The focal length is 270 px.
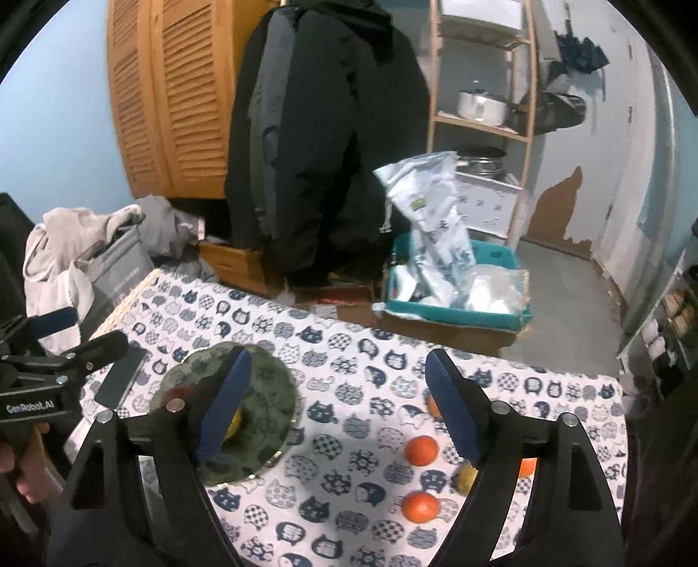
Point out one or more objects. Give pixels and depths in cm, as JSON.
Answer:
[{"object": "dark phone", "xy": [120, 377], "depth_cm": 37.9}, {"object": "plate", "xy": [265, 388], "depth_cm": 40.0}, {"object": "oranges", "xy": [421, 449], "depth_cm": 28.4}]

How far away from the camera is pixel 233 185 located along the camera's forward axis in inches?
26.34

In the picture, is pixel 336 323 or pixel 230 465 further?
pixel 336 323

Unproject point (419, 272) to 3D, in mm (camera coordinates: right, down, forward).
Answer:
(194, -23, 622)

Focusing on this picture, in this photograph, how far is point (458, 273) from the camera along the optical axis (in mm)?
583

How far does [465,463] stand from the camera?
11.42 inches

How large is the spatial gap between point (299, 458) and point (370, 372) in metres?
0.17

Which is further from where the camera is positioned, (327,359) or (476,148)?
(476,148)

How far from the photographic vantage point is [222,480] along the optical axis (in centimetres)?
27.2

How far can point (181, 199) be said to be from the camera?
3.174ft

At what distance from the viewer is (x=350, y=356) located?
0.42 m

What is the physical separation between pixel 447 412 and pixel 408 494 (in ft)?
0.99

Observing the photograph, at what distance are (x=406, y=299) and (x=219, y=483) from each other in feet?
1.72

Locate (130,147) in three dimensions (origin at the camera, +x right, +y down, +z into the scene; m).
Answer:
(-0.902, -0.589, 0.801)

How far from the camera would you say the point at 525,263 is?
124.0cm

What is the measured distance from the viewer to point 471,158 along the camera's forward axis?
70.4 centimetres

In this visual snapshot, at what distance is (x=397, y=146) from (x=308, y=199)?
24.9 cm
